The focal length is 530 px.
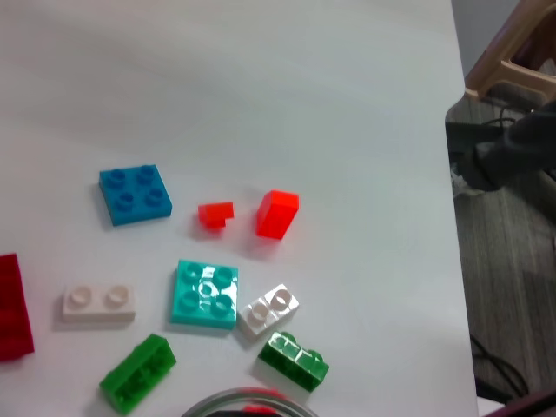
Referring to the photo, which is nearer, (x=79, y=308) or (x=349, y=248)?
(x=79, y=308)

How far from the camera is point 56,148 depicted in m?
0.30

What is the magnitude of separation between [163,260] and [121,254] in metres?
0.02

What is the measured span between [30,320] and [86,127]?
12.6 centimetres

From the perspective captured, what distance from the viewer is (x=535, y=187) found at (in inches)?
66.17

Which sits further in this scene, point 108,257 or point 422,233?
point 422,233

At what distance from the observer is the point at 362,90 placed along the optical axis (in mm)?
421

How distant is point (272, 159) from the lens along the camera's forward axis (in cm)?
34.5

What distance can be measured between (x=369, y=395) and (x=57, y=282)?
16.1 cm

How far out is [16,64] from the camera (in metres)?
0.33

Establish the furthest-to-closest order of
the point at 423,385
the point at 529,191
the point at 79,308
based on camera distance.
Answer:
the point at 529,191 > the point at 423,385 > the point at 79,308

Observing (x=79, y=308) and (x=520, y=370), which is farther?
(x=520, y=370)

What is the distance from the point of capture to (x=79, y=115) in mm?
320

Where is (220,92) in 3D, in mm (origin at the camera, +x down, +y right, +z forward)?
(-84, -37, 370)

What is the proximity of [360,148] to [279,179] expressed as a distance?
0.08 m

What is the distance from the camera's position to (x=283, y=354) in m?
0.25

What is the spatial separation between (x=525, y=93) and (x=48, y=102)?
1.82 metres

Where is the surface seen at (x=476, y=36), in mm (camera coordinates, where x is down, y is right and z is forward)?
(-305, 354, 928)

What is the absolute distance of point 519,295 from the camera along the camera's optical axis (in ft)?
4.57

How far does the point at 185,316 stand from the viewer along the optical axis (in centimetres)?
25.1

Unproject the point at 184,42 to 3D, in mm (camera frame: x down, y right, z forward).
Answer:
(-126, -65, 394)

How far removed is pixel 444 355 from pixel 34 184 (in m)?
0.24

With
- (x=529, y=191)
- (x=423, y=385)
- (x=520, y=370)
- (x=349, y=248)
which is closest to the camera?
(x=423, y=385)
